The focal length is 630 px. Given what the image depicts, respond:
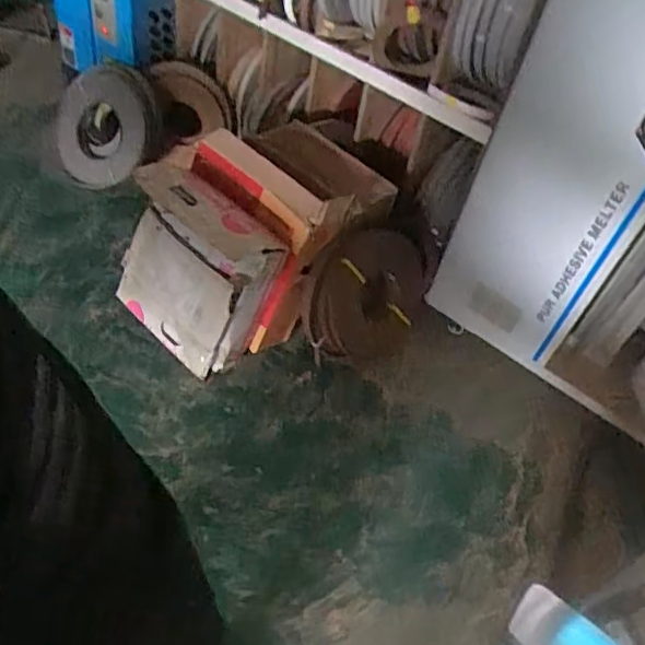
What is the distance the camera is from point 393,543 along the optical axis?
57.51 inches

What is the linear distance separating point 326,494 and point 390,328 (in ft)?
1.63

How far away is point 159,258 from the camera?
1.69 m

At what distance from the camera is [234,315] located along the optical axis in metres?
1.56

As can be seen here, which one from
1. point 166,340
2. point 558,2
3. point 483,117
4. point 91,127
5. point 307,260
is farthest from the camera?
point 91,127

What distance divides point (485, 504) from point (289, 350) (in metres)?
0.64

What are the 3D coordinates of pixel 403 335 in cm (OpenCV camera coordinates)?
(22.9, 3.5, 178.8)

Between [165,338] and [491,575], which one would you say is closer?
[491,575]

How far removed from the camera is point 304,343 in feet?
5.69

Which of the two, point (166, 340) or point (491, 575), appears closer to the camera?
point (491, 575)

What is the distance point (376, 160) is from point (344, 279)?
1.172 ft

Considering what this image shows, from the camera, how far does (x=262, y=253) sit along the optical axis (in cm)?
144.3

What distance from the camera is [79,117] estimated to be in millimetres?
2429

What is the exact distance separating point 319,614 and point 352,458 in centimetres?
38.2

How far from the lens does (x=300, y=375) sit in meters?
1.75

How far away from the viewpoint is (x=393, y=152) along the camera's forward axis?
169.6 centimetres

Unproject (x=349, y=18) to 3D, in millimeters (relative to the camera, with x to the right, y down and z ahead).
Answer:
(64, -729, 1520)

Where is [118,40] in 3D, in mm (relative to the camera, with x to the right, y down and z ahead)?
(-749, -1034, 2331)

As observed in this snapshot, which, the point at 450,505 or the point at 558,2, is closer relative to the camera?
the point at 558,2

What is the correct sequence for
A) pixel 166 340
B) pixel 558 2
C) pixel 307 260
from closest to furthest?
pixel 558 2 < pixel 307 260 < pixel 166 340

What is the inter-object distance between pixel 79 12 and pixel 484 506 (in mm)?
2344

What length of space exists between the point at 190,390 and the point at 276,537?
479mm

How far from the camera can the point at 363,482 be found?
1.56 m
